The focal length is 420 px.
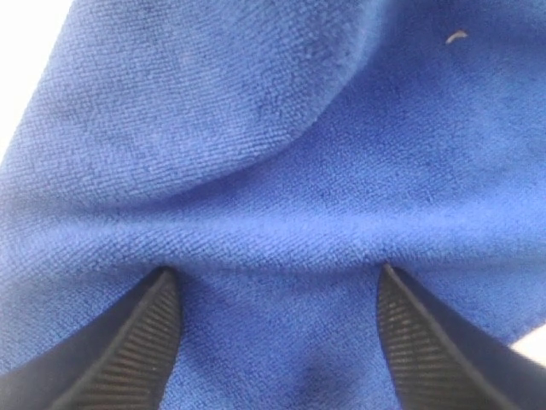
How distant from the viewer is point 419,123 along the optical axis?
127 millimetres

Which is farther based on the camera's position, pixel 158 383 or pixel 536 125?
pixel 536 125

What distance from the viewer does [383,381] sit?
13.0cm

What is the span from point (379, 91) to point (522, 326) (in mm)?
85

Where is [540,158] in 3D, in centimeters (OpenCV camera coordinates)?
(8.2, -0.8, 13.0)

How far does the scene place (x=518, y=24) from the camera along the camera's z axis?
0.403 ft

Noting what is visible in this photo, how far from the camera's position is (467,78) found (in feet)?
0.422

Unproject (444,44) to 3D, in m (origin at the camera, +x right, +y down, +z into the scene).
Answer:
(0.052, -0.042, 0.127)

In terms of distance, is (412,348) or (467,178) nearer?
(412,348)

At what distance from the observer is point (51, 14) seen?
121 mm

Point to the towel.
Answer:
[257, 128]

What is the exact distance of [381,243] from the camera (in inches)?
4.65

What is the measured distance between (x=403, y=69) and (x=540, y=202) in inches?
2.22

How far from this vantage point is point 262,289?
0.401 ft

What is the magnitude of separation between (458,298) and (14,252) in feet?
0.418

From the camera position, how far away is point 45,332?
0.119m

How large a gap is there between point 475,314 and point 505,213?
0.032 m
